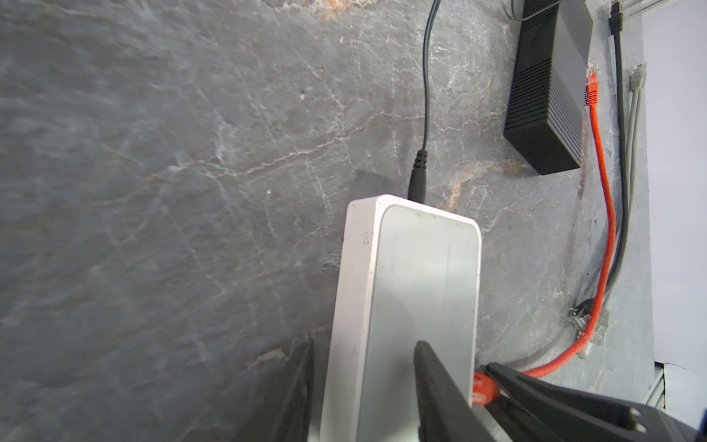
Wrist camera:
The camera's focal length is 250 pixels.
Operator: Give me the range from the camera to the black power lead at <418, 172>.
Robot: approximately 11.9 cm
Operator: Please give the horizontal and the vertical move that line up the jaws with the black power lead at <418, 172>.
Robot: right: 3.0 cm, up: 5.2 cm
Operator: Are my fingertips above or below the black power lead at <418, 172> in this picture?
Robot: below
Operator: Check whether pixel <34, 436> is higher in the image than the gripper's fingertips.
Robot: no
